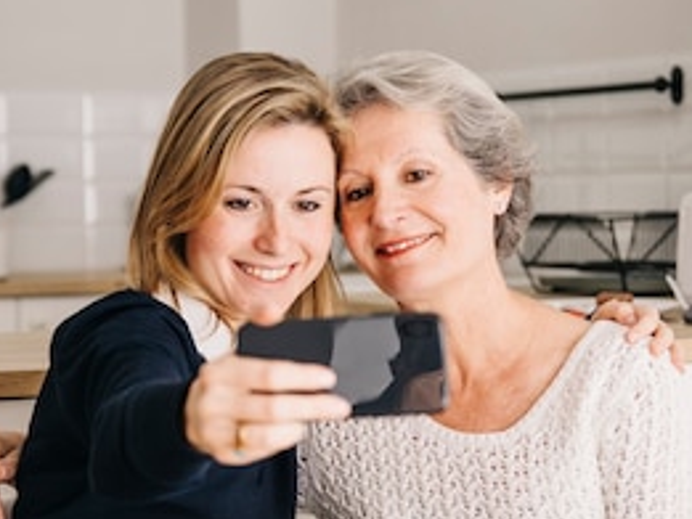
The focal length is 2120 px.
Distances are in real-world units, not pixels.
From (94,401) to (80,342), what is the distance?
0.08 metres

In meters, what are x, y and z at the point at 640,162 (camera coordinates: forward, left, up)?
(4.27, -0.59, 0.20)

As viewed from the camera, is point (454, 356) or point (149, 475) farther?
point (454, 356)

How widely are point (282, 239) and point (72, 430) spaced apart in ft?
0.91

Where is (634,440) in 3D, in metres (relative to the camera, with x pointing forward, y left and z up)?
(2.16, -0.30, -0.19)

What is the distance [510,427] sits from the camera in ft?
7.16

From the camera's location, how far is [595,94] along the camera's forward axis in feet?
14.3

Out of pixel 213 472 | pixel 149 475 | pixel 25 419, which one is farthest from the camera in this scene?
pixel 25 419

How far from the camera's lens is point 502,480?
215 cm

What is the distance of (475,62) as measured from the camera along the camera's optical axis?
190 inches

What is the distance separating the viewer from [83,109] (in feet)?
17.7

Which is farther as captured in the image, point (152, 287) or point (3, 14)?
point (3, 14)

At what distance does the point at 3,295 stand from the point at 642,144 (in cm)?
145

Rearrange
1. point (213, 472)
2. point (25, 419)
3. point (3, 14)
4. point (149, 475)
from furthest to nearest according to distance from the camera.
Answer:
point (3, 14), point (25, 419), point (213, 472), point (149, 475)

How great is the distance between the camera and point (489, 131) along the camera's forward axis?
2232 millimetres

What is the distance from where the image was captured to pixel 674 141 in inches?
164

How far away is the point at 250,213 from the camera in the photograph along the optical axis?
2070 mm

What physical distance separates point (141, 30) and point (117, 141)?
30 centimetres

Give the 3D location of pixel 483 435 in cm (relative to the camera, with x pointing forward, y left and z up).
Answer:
(218, -14, -18)

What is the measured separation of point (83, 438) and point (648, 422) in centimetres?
59

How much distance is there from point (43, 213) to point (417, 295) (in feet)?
10.5

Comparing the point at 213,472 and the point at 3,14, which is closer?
the point at 213,472

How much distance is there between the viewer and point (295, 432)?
1.47 metres
